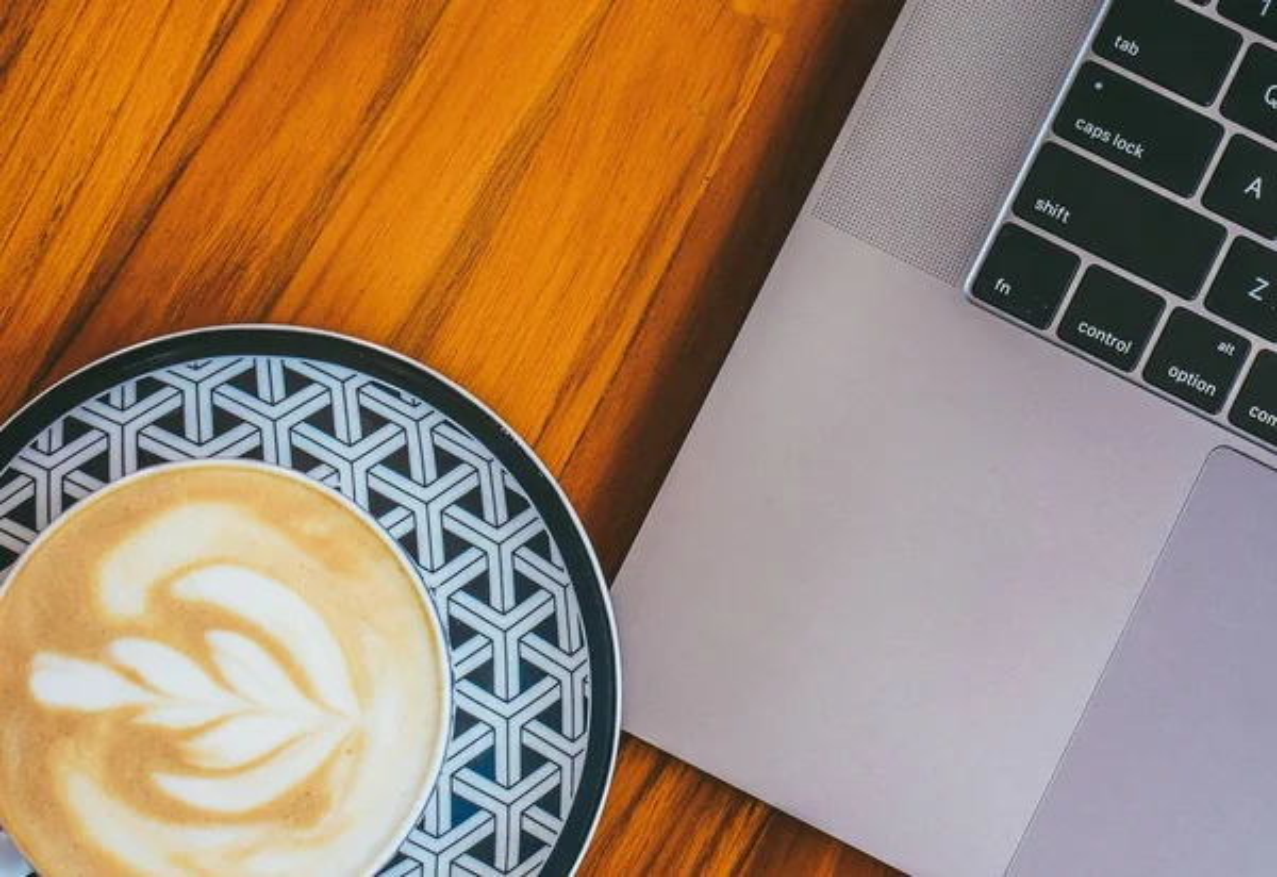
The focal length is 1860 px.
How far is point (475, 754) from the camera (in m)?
0.384
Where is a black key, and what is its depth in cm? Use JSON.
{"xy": [1120, 220], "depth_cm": 37.5}
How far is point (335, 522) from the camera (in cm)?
36.7
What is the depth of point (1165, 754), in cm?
38.0
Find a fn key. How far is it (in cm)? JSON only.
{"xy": [1024, 275], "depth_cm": 37.8}
